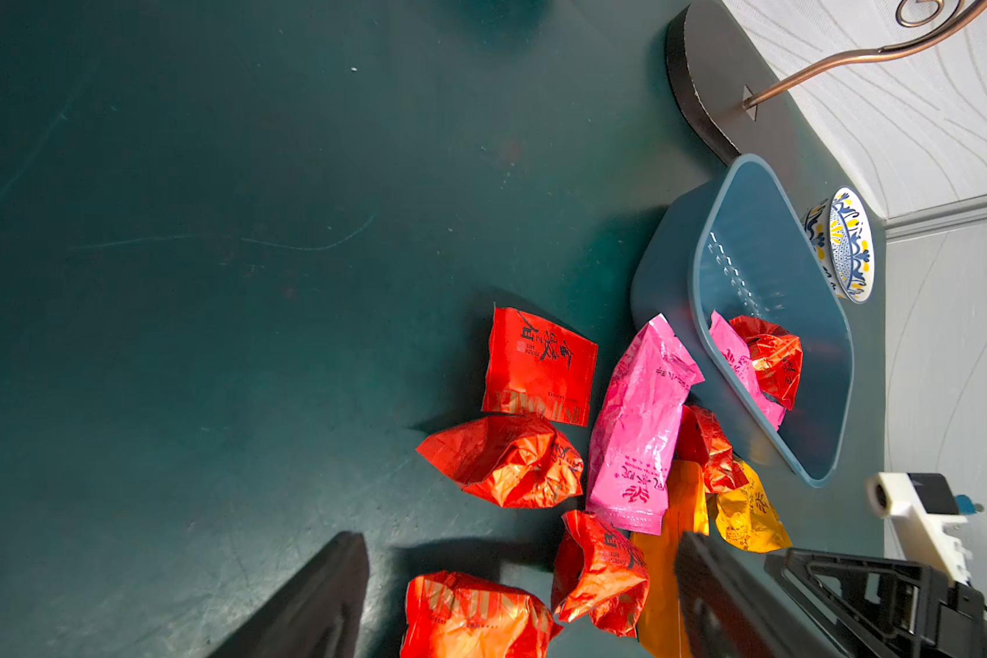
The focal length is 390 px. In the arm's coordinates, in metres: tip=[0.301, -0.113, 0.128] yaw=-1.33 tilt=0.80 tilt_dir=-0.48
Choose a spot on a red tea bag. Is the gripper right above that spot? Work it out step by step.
Red tea bag: at (512, 461)
Where the gripper would land: (390, 470)
Error right in the image ≈ 0.041 m
Error up in the image ≈ 0.007 m
Image right, in the arm's axes = (cos(yaw), sin(yaw)) = (cos(-1.33), sin(-1.33)) = (0.238, -0.971)
Image up, in the arm's axes = (-sin(yaw), cos(yaw)) = (0.971, 0.238)
Move = error right · image right + error up · image up = 0.041 · (0.238, -0.971) + 0.007 · (0.971, 0.238) = (0.017, -0.038) m
Goal = tip + move = (0.301, -0.113) + (0.017, -0.038) = (0.318, -0.151) m
Length of the move = √(0.017² + (-0.038)²) = 0.042 m
Lined up (within 0.02 m)? 0.042 ≥ 0.02, so no
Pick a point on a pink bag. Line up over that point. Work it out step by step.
Pink bag: at (654, 375)
Where the gripper would land: (390, 470)
Error right in the image ≈ 0.143 m
Error up in the image ≈ 0.045 m
Image right, in the arm's axes = (cos(yaw), sin(yaw)) = (cos(-1.33), sin(-1.33)) = (0.238, -0.971)
Image up, in the arm's axes = (-sin(yaw), cos(yaw)) = (0.971, 0.238)
Move = error right · image right + error up · image up = 0.143 · (0.238, -0.971) + 0.045 · (0.971, 0.238) = (0.078, -0.128) m
Goal = tip + move = (0.301, -0.113) + (0.078, -0.128) = (0.379, -0.241) m
Length of the move = √(0.078² + (-0.128)²) = 0.150 m
Lined up before moving (within 0.02 m)? 0.150 ≥ 0.02, so no
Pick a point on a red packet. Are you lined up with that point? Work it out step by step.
Red packet: at (543, 360)
Where the gripper would land: (390, 470)
Error right in the image ≈ 0.079 m
Error up in the image ≈ 0.053 m
Image right, in the arm's axes = (cos(yaw), sin(yaw)) = (cos(-1.33), sin(-1.33)) = (0.238, -0.971)
Image up, in the arm's axes = (-sin(yaw), cos(yaw)) = (0.971, 0.238)
Move = error right · image right + error up · image up = 0.079 · (0.238, -0.971) + 0.053 · (0.971, 0.238) = (0.070, -0.064) m
Goal = tip + move = (0.301, -0.113) + (0.070, -0.064) = (0.371, -0.177) m
Length of the move = √(0.070² + (-0.064)²) = 0.095 m
Lined up (within 0.02 m)? 0.095 ≥ 0.02, so no
